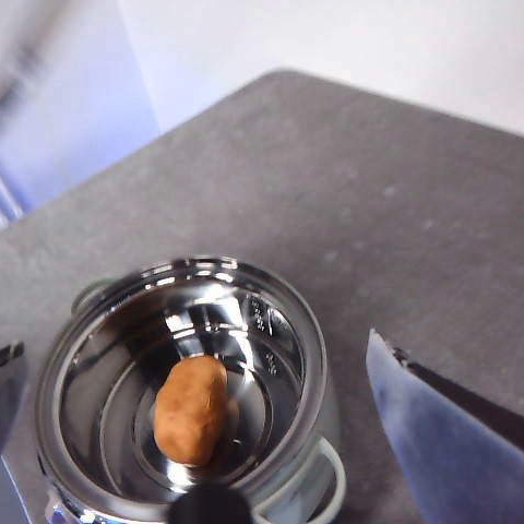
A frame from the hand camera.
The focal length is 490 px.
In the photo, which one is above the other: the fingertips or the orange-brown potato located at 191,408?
The fingertips.
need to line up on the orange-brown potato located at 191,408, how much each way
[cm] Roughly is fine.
1 left and 18 down
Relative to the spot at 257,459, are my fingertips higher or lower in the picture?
Higher.
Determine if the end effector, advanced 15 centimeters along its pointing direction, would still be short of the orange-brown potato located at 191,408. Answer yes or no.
Yes.
